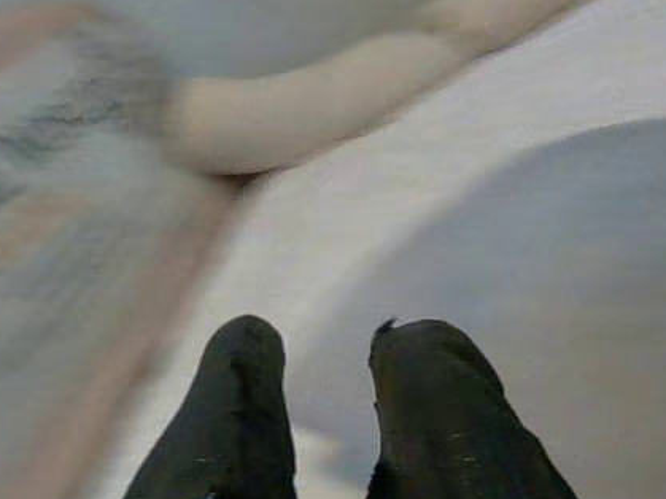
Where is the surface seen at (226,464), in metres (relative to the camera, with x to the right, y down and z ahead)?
(-0.011, 0.022, 0.063)

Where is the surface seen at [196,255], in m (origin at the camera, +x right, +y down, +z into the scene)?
(-0.187, 0.009, 0.862)

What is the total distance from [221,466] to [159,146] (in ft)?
3.08

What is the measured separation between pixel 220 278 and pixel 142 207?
16.1 cm

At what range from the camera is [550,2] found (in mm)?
913

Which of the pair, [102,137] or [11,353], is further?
[102,137]

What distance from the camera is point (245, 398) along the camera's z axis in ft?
0.24

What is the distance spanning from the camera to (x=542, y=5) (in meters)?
0.91

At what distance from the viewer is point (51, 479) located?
0.52 metres

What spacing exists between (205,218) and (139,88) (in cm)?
25.4

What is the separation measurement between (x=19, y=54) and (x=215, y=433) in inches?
37.02

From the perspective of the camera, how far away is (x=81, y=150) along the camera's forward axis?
837 millimetres

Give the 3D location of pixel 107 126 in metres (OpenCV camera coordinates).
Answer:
(-0.320, -0.173, 0.896)

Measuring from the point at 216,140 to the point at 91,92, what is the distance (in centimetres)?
19.1

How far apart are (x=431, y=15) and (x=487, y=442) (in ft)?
3.28

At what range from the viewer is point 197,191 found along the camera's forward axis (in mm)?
950

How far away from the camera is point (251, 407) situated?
7.4 centimetres

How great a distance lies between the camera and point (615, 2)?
0.89 m

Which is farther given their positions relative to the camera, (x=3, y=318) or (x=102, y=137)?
(x=102, y=137)

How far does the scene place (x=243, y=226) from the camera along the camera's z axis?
0.90 metres
